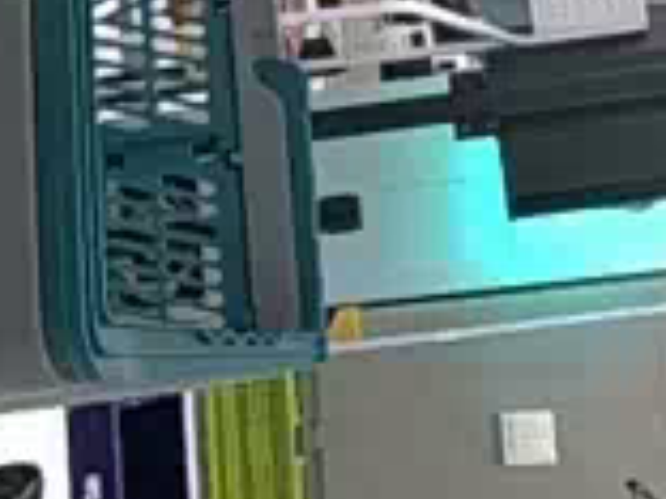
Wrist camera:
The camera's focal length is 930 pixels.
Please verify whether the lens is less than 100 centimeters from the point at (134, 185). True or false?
True
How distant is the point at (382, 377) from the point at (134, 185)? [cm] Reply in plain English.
About 174 centimeters.
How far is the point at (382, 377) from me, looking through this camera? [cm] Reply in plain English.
Roughly 224 centimeters from the viewpoint.
